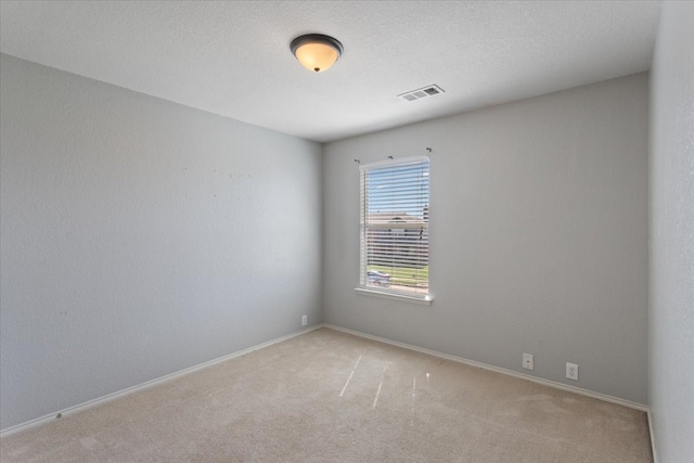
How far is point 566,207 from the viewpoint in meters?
2.83

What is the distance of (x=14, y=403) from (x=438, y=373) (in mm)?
3198

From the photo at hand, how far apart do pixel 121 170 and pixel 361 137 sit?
258 cm

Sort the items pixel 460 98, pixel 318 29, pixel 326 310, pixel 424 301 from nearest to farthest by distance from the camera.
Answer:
pixel 318 29, pixel 460 98, pixel 424 301, pixel 326 310

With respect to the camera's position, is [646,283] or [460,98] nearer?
[646,283]

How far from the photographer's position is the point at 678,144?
1327 millimetres

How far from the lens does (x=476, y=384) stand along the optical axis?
295cm

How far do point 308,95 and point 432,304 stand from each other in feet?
7.87

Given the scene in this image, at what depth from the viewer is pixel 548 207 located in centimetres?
292

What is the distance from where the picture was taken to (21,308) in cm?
236

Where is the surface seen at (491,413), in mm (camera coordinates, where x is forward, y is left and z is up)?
(2484, -1045, -1314)

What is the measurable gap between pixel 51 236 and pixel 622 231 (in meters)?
4.21

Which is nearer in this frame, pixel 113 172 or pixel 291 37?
pixel 291 37

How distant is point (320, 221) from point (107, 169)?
2492 mm

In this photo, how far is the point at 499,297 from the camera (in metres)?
3.20

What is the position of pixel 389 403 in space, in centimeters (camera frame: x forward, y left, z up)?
(264, -33, -132)

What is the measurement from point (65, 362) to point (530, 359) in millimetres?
3716

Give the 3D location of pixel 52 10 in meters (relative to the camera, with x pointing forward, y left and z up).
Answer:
(1.85, 1.58, 1.19)

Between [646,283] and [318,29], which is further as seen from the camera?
[646,283]

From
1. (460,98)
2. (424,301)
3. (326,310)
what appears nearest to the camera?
(460,98)

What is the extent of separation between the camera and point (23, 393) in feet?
7.73

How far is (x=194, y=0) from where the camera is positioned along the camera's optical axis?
1.78m

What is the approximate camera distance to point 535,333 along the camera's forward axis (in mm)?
2992
